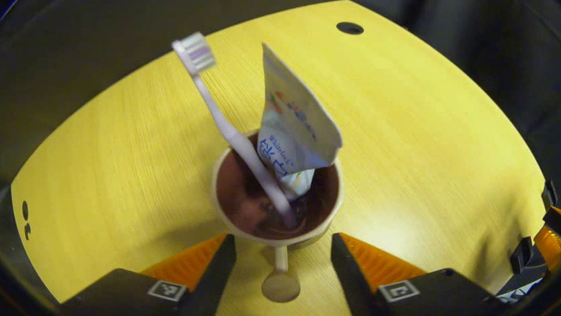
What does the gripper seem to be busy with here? It seems to be putting toiletries into a cup or reaching for the cup that holds them.
Could you work out the distance between the wooden desktop located at (124, 165) and the spot at (366, 212)? Tell me briefly. Approximately 27.3 cm.
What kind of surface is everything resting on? Things are resting on a yellowish, wood-look tabletop with curved-looking edges.
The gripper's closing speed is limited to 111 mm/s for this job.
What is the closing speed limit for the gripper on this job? 111 mm/s
How far is the wooden desktop located at (124, 165) from me, looking through this camera? Tell me briefly. Roughly 21.0 cm from the viewpoint.
What's the camera depth reading for the spot at (451, 234)? Tell me briefly. 16.8 cm.
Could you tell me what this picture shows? A gripper with black and orange fingers is over a yellowish table, near a mug with a toothbrush and a toothpaste tube standing in it.
